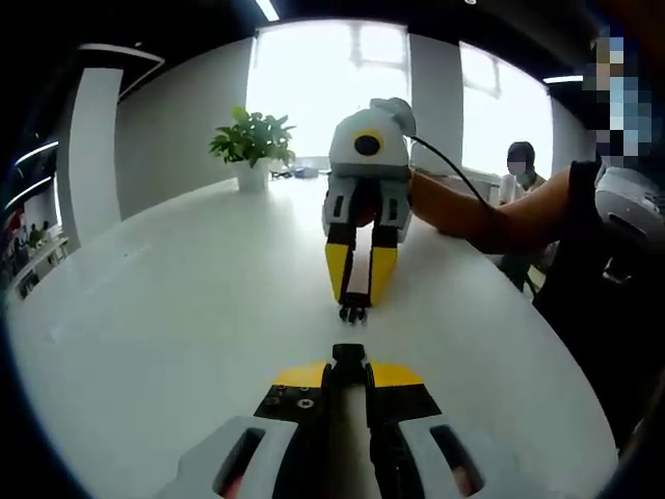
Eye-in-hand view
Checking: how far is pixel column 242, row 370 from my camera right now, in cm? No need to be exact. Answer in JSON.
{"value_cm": 12}
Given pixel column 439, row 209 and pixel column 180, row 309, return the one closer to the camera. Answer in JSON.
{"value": "pixel column 180, row 309"}
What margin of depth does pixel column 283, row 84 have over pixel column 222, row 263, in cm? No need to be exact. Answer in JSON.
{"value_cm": 147}
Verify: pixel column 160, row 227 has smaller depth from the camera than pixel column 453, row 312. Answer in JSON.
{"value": false}
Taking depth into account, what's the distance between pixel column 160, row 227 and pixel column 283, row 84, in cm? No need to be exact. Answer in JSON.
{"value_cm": 223}
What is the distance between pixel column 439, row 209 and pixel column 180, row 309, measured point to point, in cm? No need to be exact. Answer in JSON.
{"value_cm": 36}
